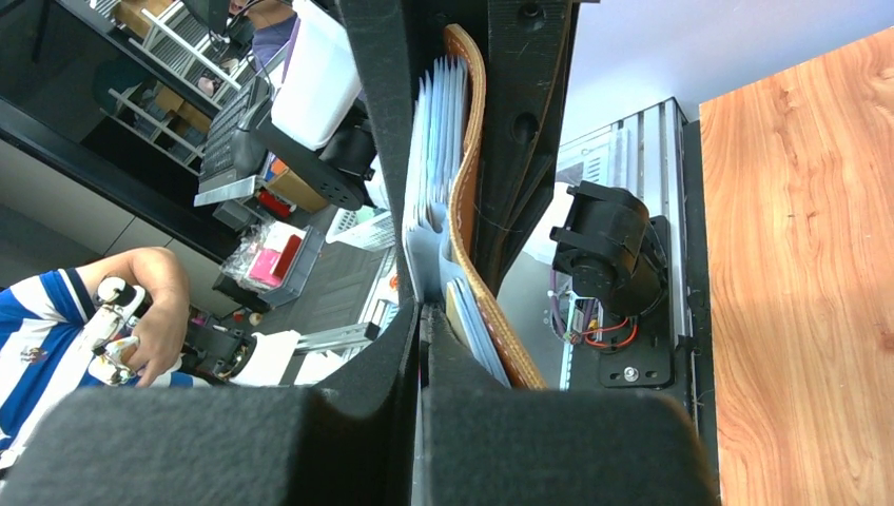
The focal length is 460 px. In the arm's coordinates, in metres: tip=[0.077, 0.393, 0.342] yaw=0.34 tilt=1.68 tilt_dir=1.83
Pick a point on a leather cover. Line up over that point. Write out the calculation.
Leather cover: at (467, 178)
Going straight down, the gripper lands: below the image
Error right in the image: about 0.035 m
Error up in the image: about 0.018 m
Image right, in the arm's axes = (cos(yaw), sin(yaw)) = (cos(0.34), sin(0.34)) = (0.943, 0.333)
Image up, in the arm's axes = (-sin(yaw), cos(yaw)) = (-0.333, 0.943)
Move = error right * image right + error up * image up = 0.035 * (0.943, 0.333) + 0.018 * (-0.333, 0.943) = (0.027, 0.029) m
Target = tip + move = (0.077, 0.393) + (0.027, 0.029) = (0.104, 0.422) m
Distance to move = sqrt(0.027^2 + 0.029^2) = 0.040 m
Lined up to begin with (within 0.02 m)? 0.040 >= 0.02, so no
